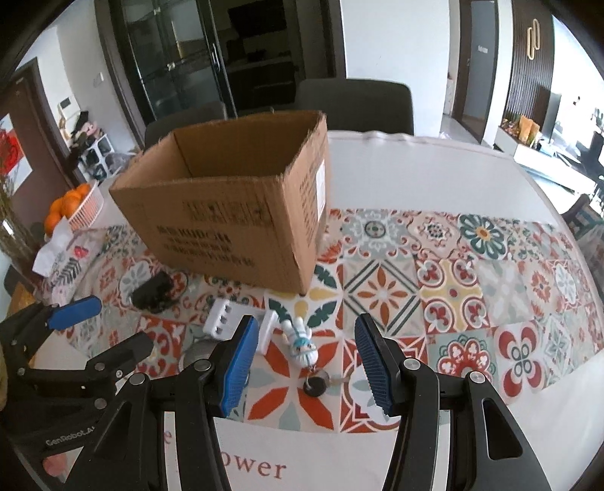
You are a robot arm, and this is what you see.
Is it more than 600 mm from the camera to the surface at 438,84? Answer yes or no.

Yes

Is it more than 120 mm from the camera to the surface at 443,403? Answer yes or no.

No

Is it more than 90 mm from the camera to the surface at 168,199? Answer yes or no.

Yes

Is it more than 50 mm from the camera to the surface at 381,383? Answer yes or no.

Yes

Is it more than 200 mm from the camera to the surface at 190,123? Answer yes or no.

Yes

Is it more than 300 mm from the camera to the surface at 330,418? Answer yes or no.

No

